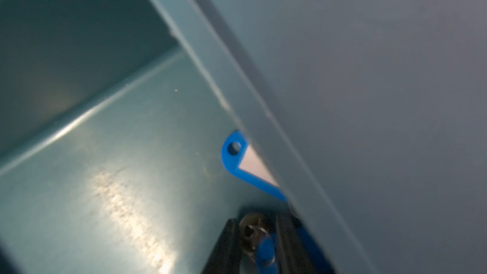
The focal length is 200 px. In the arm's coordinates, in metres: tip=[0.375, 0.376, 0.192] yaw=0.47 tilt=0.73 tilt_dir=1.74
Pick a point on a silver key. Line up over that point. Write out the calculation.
Silver key: at (252, 233)
Where the gripper would land: (249, 229)
Offset right in the image ≈ 0.000 m
Offset up in the image ≈ -0.001 m
Image right, in the arm's axes = (cos(yaw), sin(yaw)) = (cos(0.47), sin(0.47)) = (0.892, 0.453)
Image up, in the arm's axes = (-sin(yaw), cos(yaw)) = (-0.453, 0.892)
Move = offset right * image right + offset up * image up = 0.000 * (0.892, 0.453) + (-0.001) * (-0.453, 0.892) = (0.000, -0.001) m
Target = tip + move = (0.375, 0.376) + (0.000, -0.001) = (0.375, 0.375) m
Length of the move = sqrt(0.000^2 + (-0.001)^2) = 0.001 m
Lined up before the move (within 0.02 m)? 0.001 < 0.02, so yes
